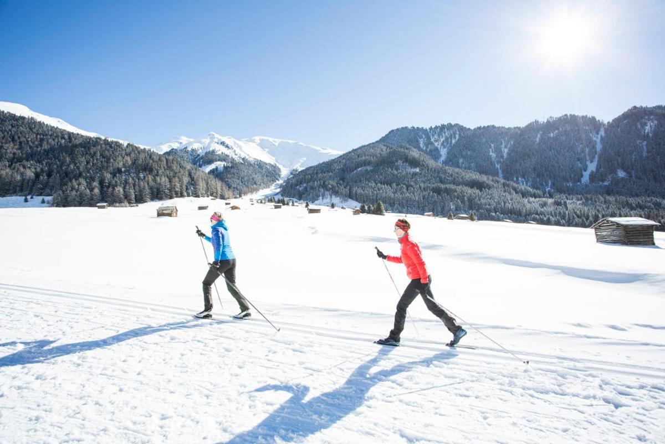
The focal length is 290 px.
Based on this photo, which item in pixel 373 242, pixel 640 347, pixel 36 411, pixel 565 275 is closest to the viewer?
pixel 36 411

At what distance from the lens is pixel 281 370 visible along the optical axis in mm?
4445

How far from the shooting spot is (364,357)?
4855 mm

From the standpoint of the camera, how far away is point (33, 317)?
6.57 meters

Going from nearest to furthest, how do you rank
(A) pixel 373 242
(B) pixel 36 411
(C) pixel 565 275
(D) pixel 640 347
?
1. (B) pixel 36 411
2. (D) pixel 640 347
3. (C) pixel 565 275
4. (A) pixel 373 242

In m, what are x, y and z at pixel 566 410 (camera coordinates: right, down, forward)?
(2.89, 2.33, 3.53)

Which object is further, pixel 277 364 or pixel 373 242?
pixel 373 242

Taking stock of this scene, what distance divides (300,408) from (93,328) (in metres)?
5.15

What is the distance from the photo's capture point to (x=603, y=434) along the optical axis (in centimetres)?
315

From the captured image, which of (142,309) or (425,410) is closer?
(425,410)

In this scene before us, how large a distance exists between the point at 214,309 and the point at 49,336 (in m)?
3.13

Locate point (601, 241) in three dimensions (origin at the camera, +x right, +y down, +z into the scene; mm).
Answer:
(22804, 1667, 24188)

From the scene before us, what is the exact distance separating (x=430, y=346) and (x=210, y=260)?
45.5ft

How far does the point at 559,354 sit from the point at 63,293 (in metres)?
12.4

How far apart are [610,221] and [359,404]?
30504 mm

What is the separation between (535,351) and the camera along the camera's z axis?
16.5 ft

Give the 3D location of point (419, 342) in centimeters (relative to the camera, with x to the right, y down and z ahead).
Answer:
(167, 231, 546)

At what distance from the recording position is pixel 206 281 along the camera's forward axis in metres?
6.68

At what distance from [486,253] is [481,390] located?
542 inches

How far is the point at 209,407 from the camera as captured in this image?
11.8 feet

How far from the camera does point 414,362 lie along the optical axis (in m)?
4.70

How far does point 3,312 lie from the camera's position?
6.92 metres

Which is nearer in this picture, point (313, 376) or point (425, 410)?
point (425, 410)
